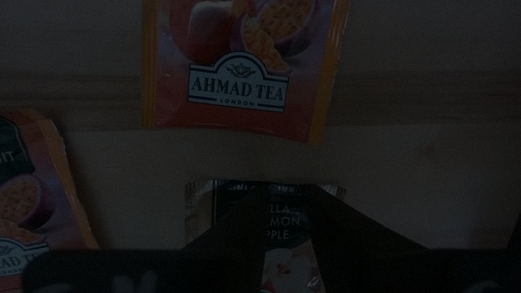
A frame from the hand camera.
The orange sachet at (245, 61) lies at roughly 0.088 meters from the camera.
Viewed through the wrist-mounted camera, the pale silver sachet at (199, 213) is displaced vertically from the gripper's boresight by 0.007 meters down.
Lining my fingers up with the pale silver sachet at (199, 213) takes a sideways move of 0.036 meters to the left.
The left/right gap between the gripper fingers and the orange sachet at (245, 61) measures 0.016 meters to the left.
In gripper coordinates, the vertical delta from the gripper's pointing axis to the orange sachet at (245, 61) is 0.052 meters up.
